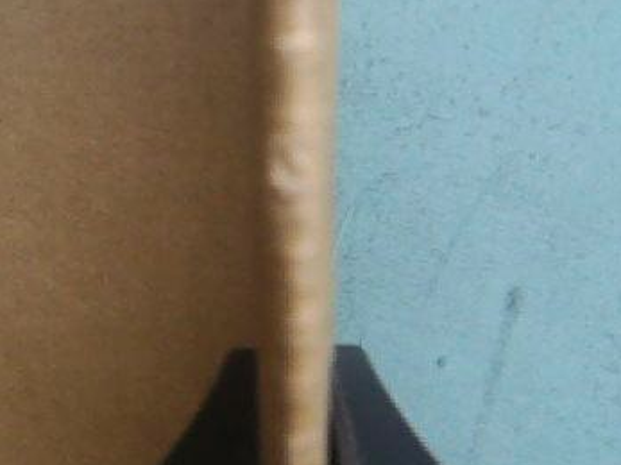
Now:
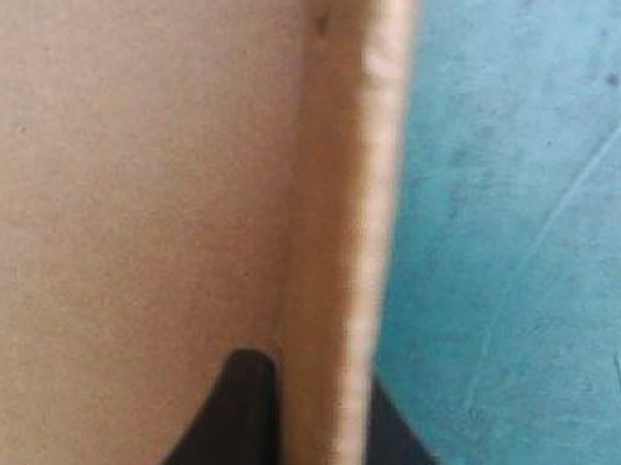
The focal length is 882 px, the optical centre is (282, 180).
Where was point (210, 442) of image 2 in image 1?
on the gripper
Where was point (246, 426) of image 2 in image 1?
on the gripper
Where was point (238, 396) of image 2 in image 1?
on the gripper
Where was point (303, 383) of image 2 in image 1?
on the gripper
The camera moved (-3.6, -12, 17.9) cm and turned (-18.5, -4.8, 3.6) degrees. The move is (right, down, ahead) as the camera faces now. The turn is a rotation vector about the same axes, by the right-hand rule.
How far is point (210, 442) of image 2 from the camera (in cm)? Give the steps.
Match in image 1: it moves with the camera, so can't triangulate
Depth ≈ 9.2 cm
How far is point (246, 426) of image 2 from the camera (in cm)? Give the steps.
Match in image 1: it moves with the camera, so can't triangulate
Depth ≈ 9.5 cm
